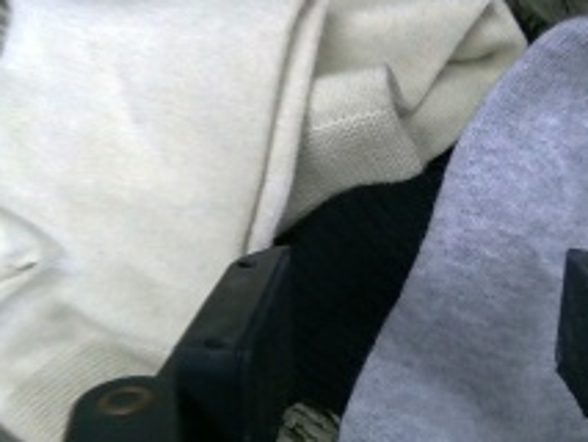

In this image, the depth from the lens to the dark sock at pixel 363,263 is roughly 4.9 inches.
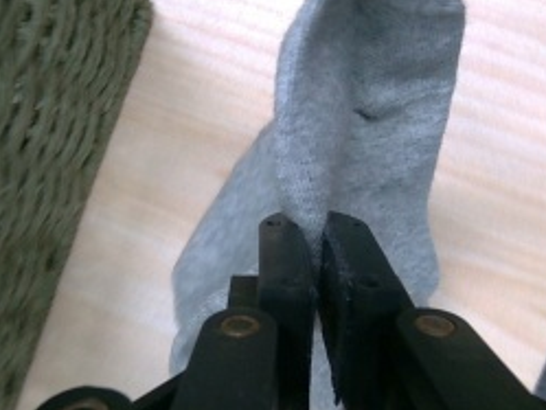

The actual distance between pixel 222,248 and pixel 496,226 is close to 4.2 inches.
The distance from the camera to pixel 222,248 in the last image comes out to 7.2 inches.
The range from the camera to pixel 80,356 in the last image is 7.7 inches.
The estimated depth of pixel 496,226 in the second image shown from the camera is 7.2 inches.
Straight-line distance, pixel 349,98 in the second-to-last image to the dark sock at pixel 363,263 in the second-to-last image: 1.3 inches.
